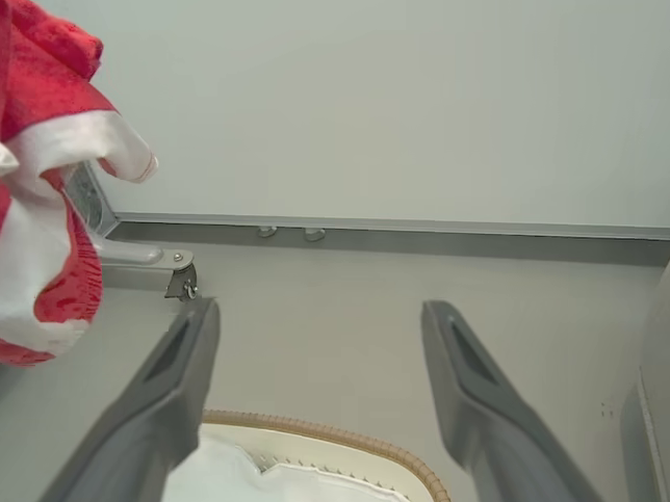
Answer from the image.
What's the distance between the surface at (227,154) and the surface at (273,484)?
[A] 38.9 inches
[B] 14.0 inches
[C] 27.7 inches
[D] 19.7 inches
D
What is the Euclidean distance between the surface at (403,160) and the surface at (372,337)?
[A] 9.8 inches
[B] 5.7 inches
A
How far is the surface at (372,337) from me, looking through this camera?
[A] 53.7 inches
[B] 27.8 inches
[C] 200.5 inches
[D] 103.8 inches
B
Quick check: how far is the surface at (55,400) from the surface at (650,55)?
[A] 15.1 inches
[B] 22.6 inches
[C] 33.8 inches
C
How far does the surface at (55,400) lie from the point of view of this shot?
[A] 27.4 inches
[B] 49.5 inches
A
